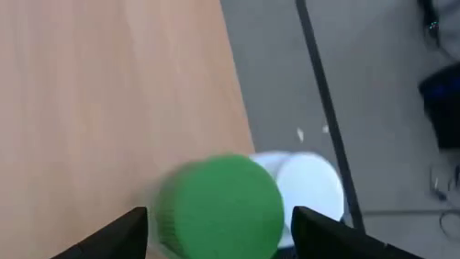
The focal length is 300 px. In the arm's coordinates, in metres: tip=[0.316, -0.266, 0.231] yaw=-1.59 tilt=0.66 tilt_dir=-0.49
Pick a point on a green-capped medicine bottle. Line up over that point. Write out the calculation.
Green-capped medicine bottle: pixel (218, 216)
Spot straight below the gripper: (218, 218)
Offset right in the image ≈ -0.002 m
Offset up in the image ≈ 0.001 m
Image right, in the arm's axes = (cos(yaw), sin(yaw)) = (cos(-1.59), sin(-1.59)) = (-0.019, -1.000)
Image up, in the arm's axes = (-sin(yaw), cos(yaw)) = (1.000, -0.019)
Move = offset right · image right + offset up · image up = -0.002 · (-0.019, -1.000) + 0.001 · (1.000, -0.019) = (0.001, 0.002) m
Goal = tip + move = (0.316, -0.266) + (0.001, 0.002) = (0.317, -0.264) m
Length of the move = √(0.001² + 0.002²) = 0.002 m
Already lined up (within 0.02 m)? 0.002 < 0.02, so yes
